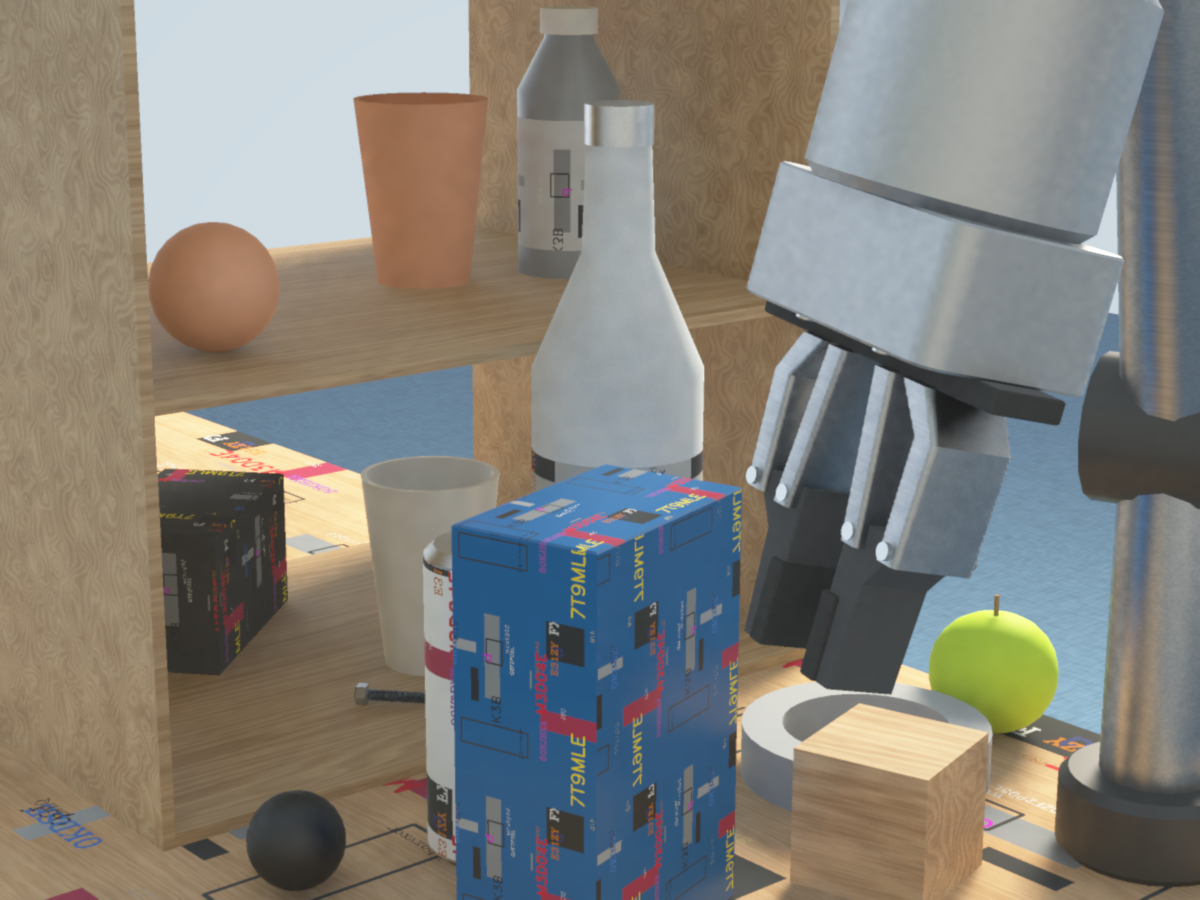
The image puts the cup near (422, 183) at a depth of 108.1 cm.
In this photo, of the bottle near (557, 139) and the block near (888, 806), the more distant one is the bottle.
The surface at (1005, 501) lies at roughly 431.2 cm from the camera.
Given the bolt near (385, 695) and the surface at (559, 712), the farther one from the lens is the bolt near (385, 695).
